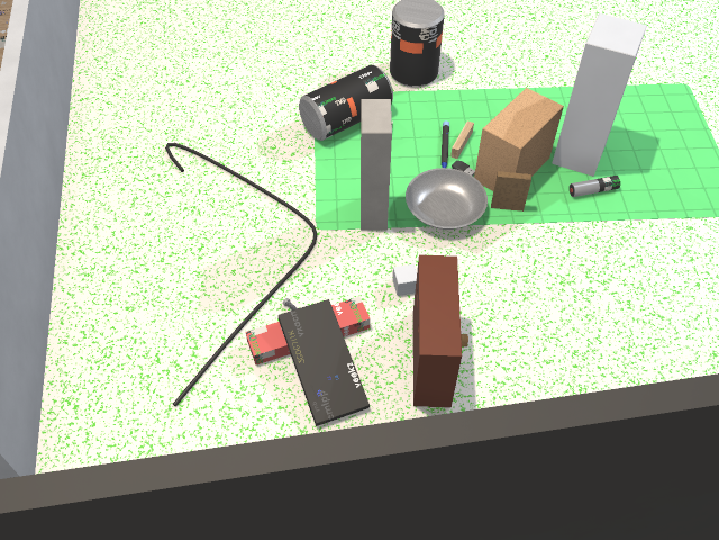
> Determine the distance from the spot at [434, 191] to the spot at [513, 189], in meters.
0.107 m.
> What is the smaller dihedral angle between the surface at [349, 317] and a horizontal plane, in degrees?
1 deg.
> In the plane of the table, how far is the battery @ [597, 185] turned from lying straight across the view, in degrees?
14 deg.
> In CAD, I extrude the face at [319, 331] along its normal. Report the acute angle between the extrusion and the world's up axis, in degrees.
12 deg.
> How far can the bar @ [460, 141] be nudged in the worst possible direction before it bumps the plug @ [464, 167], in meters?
0.008 m.
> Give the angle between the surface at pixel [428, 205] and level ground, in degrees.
2 deg.
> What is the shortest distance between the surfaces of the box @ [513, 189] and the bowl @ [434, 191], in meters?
0.008 m.
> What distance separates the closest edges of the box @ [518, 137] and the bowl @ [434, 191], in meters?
0.013 m.
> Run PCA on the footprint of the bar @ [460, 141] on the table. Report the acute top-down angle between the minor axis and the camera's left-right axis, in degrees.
25 deg.
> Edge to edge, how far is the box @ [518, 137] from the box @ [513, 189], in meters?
0.008 m.
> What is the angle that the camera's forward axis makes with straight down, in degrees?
37 deg.
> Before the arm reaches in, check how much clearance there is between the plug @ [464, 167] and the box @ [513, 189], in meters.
0.050 m.
